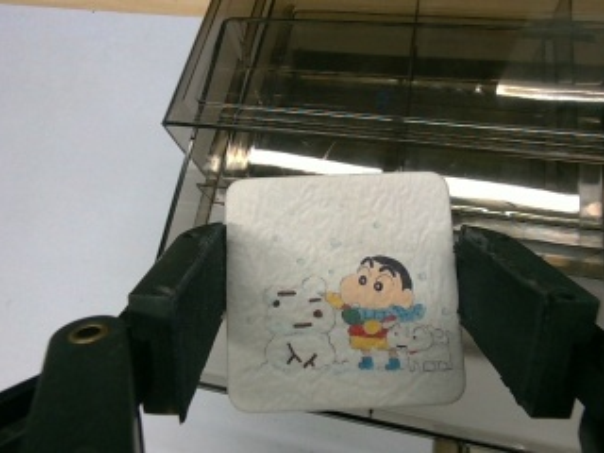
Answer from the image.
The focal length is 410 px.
cartoon-printed coaster pixel = x=340, y=291
the point at x=38, y=236 depth from viewpoint = 25.4 centimeters
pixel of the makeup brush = not found
the point at x=29, y=265 camera distance = 24.8 centimeters
